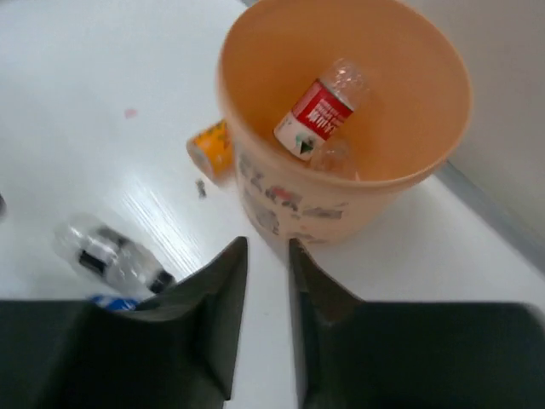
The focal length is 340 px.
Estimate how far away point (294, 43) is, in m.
0.380
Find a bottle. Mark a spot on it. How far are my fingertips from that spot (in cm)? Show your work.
Where the fingertips would meet: at (266, 245), depth ~ 14.9 cm
Bottle: at (88, 243), depth ~ 40.6 cm
Ahead = object depth - fingertip depth = 40.6 - 14.9 = 25.7 cm
Right of the fingertips ~ -22.9 cm
Down from the fingertips ~ 3.1 cm
Total distance = sqrt(ahead**2 + right**2 + down**2) = sqrt(25.7**2 + (-22.9)**2 + 3.1**2) = 34.6 cm
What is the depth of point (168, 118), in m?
0.549
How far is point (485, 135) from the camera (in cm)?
49.3
